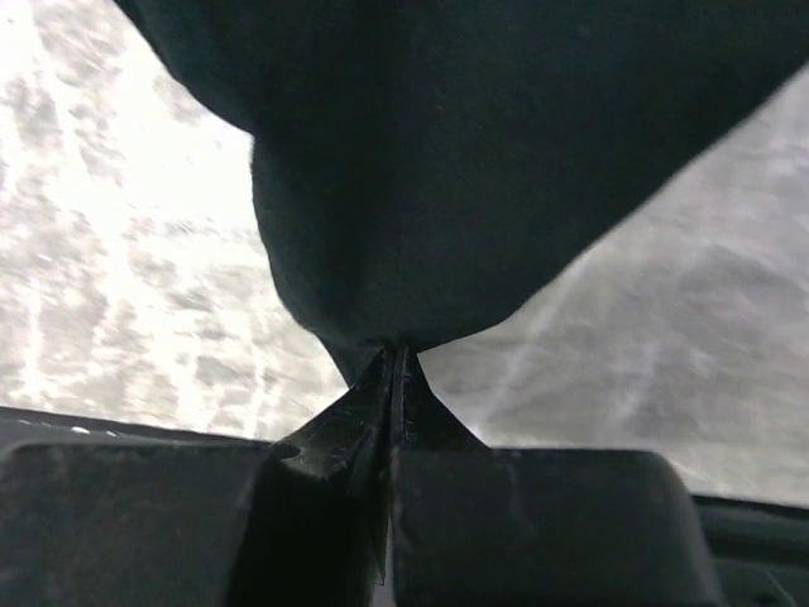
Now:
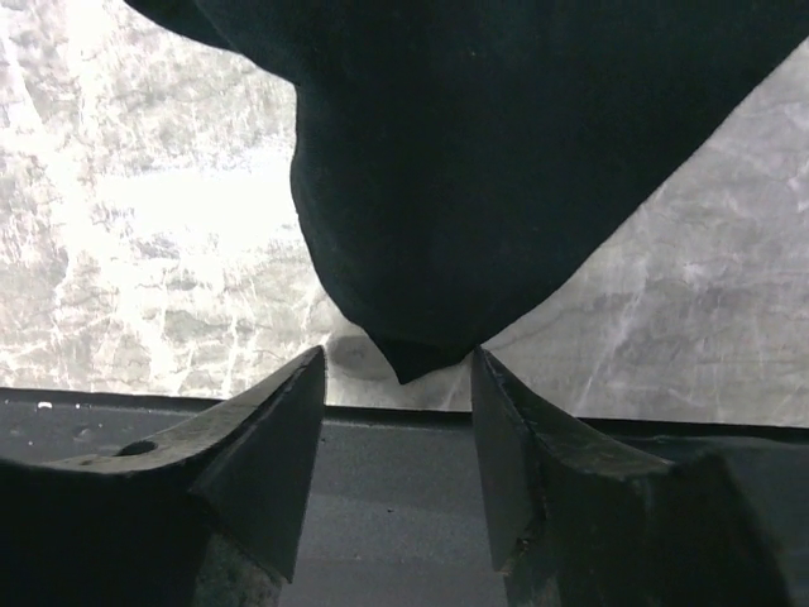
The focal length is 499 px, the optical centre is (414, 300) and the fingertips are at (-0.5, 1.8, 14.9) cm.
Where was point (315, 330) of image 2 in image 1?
[335, 383]
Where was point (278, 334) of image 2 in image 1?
[301, 385]
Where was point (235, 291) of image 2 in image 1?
[262, 344]
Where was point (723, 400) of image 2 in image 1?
[725, 475]
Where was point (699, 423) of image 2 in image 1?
[702, 494]
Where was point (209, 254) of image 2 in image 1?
[238, 310]
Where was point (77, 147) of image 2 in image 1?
[123, 207]
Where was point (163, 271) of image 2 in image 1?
[196, 321]
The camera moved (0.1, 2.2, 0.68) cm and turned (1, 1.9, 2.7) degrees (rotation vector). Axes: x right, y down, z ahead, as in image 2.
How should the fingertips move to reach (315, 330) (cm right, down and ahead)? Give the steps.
Match in image 1: (335, 383)
Lens distortion: small
With the camera's turn undone = (335, 383) rotated by (-1, -1.9, -2.7) degrees = (322, 397)
Shift in y = 397 - 330 = 67 px
Pixels from centre = 397 - 300 = 97 px
Depth = (focal length * move down - pixels from centre * move ahead) / shift = (499 * 2.2 - 97 * 0.68) / 67 = (1097.8 - 65.96) / 67 = 1031.84 / 67 = 15.4 cm
Right of the camera = (x - centre x) * depth / focal length = (315 - 414) * 15.4 / 499 = -3.1 cm
Down from the camera = (y - centre y) * depth / focal length = (330 - 300) * 15.4 / 499 = 0.9 cm
Offset = (right, down, depth) - fingertips = (-3.1, 0.9, 15.4) - (-0.5, 1.8, 14.9) = (-2.6, -0.9, 0.5) cm
Would closing now pinch that exact spot? maybe
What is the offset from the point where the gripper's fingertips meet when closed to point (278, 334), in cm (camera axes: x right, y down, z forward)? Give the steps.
Match in image 1: (301, 385)
Lens distortion: small
With the camera's turn undone = (301, 385) rotated by (-1, -1.9, -2.7) degrees = (287, 400)
Shift in y = 400 - 334 = 66 px
Pixels from centre = 400 - 300 = 100 px
Depth = (focal length * move down - pixels from centre * move ahead) / shift = (499 * 2.2 - 100 * 0.68) / 66 = (1097.8 - 68) / 66 = 1029.8 / 66 = 15.6 cm
Right of the camera = (x - centre x) * depth / focal length = (278 - 414) * 15.6 / 499 = -4.3 cm
Down from the camera = (y - centre y) * depth / focal length = (334 - 300) * 15.6 / 499 = 1.1 cm
Offset = (right, down, depth) - fingertips = (-4.3, 1.1, 15.6) - (-0.5, 1.8, 14.9) = (-3.8, -0.7, 0.7) cm
Would closing now pinch that exact spot? maybe
